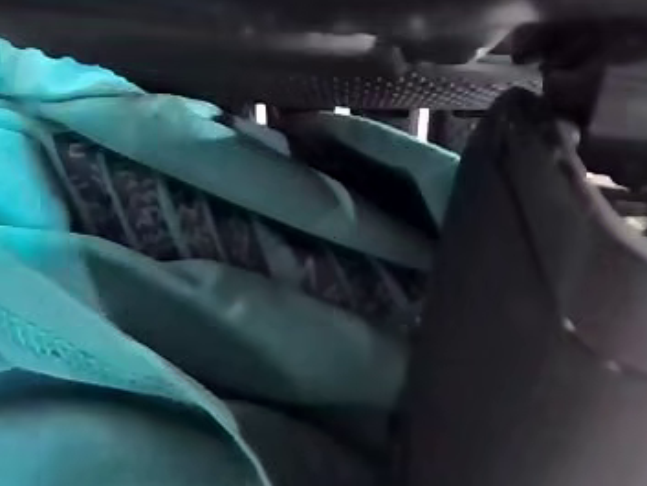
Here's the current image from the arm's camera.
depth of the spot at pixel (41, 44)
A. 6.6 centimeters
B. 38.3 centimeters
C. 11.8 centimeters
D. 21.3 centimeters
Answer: A
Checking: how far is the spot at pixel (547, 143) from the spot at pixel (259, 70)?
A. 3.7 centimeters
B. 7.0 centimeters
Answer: A
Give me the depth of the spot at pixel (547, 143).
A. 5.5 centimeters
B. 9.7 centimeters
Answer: A
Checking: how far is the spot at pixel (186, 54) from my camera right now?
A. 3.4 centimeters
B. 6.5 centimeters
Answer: B
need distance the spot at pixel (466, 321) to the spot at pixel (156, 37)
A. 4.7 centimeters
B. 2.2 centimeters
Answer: A
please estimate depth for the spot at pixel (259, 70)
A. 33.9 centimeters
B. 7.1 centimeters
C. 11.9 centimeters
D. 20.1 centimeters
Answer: B
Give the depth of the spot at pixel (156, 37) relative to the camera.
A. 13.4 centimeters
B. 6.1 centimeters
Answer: B
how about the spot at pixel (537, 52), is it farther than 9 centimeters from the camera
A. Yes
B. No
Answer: B
